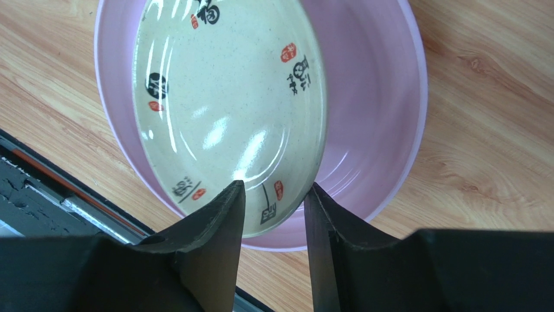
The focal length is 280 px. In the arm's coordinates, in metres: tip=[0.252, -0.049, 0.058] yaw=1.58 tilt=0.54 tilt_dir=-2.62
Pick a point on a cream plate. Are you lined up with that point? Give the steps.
Cream plate: at (230, 94)
Going straight down, the gripper lands at: (272, 187)
Gap right in the picture: about -0.027 m
Gap up in the picture: about 0.045 m
Picture right, in the arm's axes = (cos(yaw), sin(yaw)) = (cos(1.58), sin(1.58)) = (-0.009, 1.000)
Picture up, in the arm's axes = (-sin(yaw), cos(yaw)) = (-1.000, -0.009)
Move = gap right * picture right + gap up * picture up = -0.027 * (-0.009, 1.000) + 0.045 * (-1.000, -0.009) = (-0.045, -0.027) m
Goal = tip + move = (0.252, -0.049) + (-0.045, -0.027) = (0.207, -0.076) m
Distance to move = sqrt((-0.045)^2 + (-0.027)^2) = 0.052 m
Lined up (within 0.02 m)? 0.052 >= 0.02, so no
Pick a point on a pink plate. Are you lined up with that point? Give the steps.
Pink plate: at (366, 28)
Going straight down, the gripper lands at: (272, 187)
Gap right in the picture: about 0.040 m
Gap up in the picture: about 0.077 m
Picture right, in the arm's axes = (cos(yaw), sin(yaw)) = (cos(1.58), sin(1.58)) = (-0.009, 1.000)
Picture up, in the arm's axes = (-sin(yaw), cos(yaw)) = (-1.000, -0.009)
Move = gap right * picture right + gap up * picture up = 0.040 * (-0.009, 1.000) + 0.077 * (-1.000, -0.009) = (-0.077, 0.039) m
Goal = tip + move = (0.252, -0.049) + (-0.077, 0.039) = (0.175, -0.010) m
Distance to move = sqrt((-0.077)^2 + 0.039^2) = 0.086 m
Lined up (within 0.02 m)? 0.086 >= 0.02, so no
